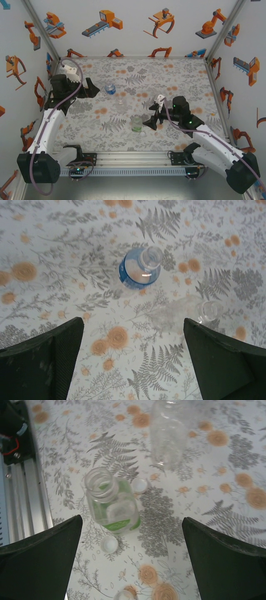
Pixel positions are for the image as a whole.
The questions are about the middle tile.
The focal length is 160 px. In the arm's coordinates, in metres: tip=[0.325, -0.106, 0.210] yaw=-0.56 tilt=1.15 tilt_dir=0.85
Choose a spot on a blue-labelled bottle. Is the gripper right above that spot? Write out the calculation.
Blue-labelled bottle: at (140, 269)
Spot straight below the gripper: (101, 332)
Gap right in the image ≈ 0.034 m
Gap up in the image ≈ 0.086 m
Image right, in the arm's axes = (cos(yaw), sin(yaw)) = (cos(-0.56), sin(-0.56)) = (0.847, -0.531)
Image up, in the arm's axes = (-sin(yaw), cos(yaw)) = (0.531, 0.847)
Move = gap right × image right + gap up × image up = 0.034 × (0.847, -0.531) + 0.086 × (0.531, 0.847) = (0.074, 0.055) m
Goal = tip + move = (0.325, -0.106) + (0.074, 0.055) = (0.399, -0.051) m
Distance to move = √(0.074² + 0.055²) = 0.092 m
Lined up (within 0.02 m)? 0.092 ≥ 0.02, so no
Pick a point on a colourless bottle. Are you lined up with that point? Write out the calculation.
Colourless bottle: at (207, 310)
Spot straight below the gripper: (101, 332)
Gap right in the image ≈ 0.138 m
Gap up in the image ≈ 0.029 m
Image right, in the arm's axes = (cos(yaw), sin(yaw)) = (cos(-0.56), sin(-0.56)) = (0.847, -0.531)
Image up, in the arm's axes = (-sin(yaw), cos(yaw)) = (0.531, 0.847)
Move = gap right × image right + gap up × image up = 0.138 × (0.847, -0.531) + 0.029 × (0.531, 0.847) = (0.132, -0.049) m
Goal = tip + move = (0.325, -0.106) + (0.132, -0.049) = (0.457, -0.155) m
Distance to move = √(0.132² + (-0.049)²) = 0.141 m
Lined up (within 0.02 m)? 0.141 ≥ 0.02, so no
